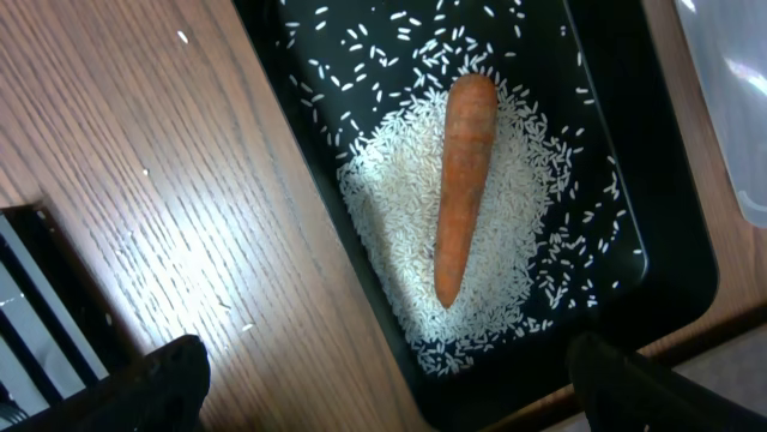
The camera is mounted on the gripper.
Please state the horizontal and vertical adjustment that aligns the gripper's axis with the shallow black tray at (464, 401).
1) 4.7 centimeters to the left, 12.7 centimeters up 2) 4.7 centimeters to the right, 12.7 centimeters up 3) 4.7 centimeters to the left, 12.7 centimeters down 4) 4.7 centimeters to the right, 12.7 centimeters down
4
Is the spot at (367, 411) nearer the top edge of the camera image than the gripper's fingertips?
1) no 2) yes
1
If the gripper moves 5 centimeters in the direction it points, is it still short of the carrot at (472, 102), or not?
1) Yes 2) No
1
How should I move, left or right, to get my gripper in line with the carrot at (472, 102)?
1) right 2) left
1
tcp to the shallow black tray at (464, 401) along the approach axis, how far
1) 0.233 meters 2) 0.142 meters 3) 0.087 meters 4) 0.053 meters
3
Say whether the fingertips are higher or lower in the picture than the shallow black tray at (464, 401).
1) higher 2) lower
1
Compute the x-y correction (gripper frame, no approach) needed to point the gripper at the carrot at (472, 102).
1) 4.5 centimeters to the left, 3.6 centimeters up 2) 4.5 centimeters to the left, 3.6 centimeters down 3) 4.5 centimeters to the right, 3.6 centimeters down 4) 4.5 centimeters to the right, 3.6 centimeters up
4
